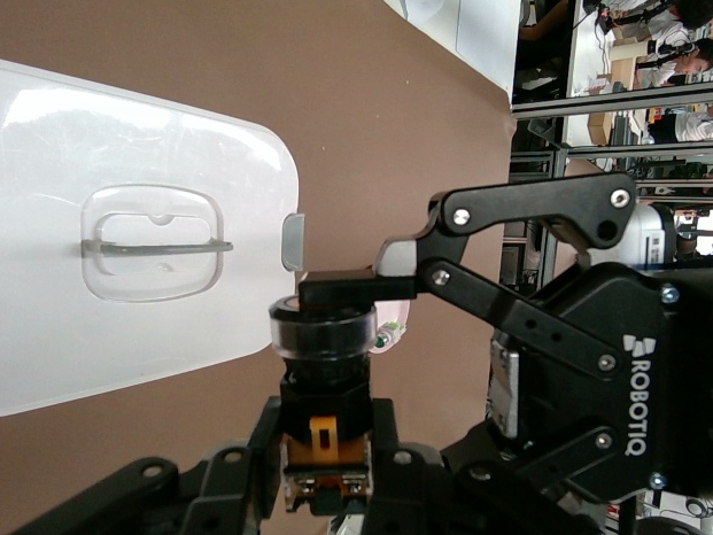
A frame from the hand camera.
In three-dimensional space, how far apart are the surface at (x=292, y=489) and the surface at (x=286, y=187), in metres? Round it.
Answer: Roughly 0.37 metres in a straight line.
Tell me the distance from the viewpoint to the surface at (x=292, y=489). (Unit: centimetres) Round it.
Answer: 13 centimetres or so.
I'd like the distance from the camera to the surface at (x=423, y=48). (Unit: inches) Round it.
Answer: It's roughly 37 inches from the lens.
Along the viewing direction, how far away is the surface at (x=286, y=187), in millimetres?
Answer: The surface at (x=286, y=187) sits about 472 millimetres away.
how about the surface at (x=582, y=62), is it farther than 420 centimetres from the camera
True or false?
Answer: false
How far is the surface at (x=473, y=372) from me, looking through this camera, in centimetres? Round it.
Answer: Depth: 135 centimetres.
